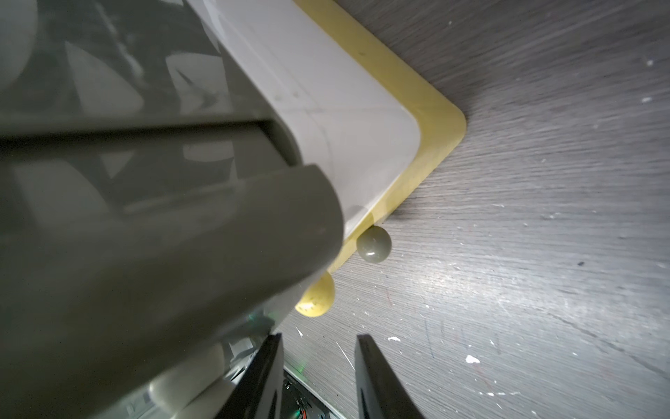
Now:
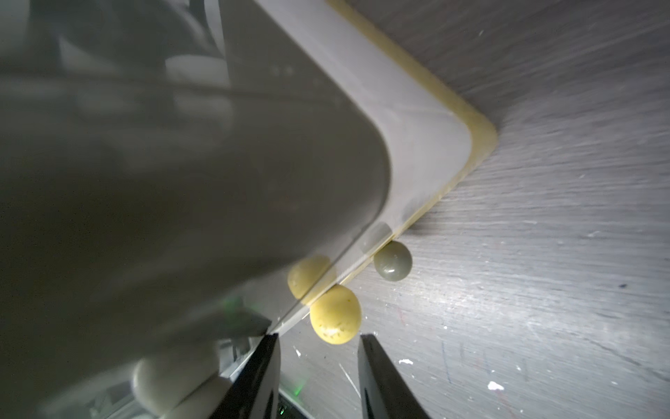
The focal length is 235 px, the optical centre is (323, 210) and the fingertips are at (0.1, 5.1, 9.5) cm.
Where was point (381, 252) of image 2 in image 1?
[362, 236]
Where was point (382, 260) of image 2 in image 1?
[363, 244]
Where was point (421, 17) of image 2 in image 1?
[396, 8]
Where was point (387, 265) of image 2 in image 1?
[367, 248]
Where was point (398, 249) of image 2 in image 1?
[377, 233]
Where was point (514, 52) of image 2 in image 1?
[480, 41]
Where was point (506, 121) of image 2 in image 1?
[474, 109]
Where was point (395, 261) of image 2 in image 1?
[373, 244]
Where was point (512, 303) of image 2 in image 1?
[485, 282]
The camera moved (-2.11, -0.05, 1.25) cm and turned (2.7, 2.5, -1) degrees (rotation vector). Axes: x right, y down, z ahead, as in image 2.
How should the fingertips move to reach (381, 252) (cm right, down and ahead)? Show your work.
In image 1: (362, 236)
Lens distortion: small
With the camera's turn undone = (362, 236) rotated by (-2.7, -2.5, 1) degrees = (351, 248)
Parallax in x = 351 − 381 = -30 px
Pixels from centre = 351 − 323 = 28 px
Depth = (focal length × move right − pixels from centre × move ahead) / parallax = (235 × (-2.11) − 28 × 1.25) / (-30) = (-495.85 − 35) / (-30) = -530.85 / (-30) = 17.7 cm
Right of the camera ≈ 4.4 cm
Down from the camera ≈ 3.0 cm
Offset = (right, down, depth) − fingertips = (4.4, 3.0, 17.7) − (0.1, 5.1, 9.5) = (4.3, -2.1, 8.2) cm
Between the fingers? no
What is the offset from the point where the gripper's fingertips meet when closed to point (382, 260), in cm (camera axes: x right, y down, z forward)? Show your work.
In image 1: (363, 244)
Lens distortion: small
With the camera's turn undone = (363, 244) rotated by (-2.7, -2.5, 1) degrees = (352, 256)
Parallax in x = 352 − 382 = -30 px
Pixels from centre = 352 − 323 = 29 px
Depth = (focal length × move right − pixels from centre × move ahead) / parallax = (235 × (-2.11) − 29 × 1.25) / (-30) = (-495.85 − 36.25) / (-30) = -532.1 / (-30) = 17.7 cm
Right of the camera ≈ 4.5 cm
Down from the camera ≈ 3.5 cm
Offset = (right, down, depth) − fingertips = (4.5, 3.5, 17.7) − (0.1, 5.1, 9.5) = (4.4, -1.6, 8.2) cm
Between the fingers? no
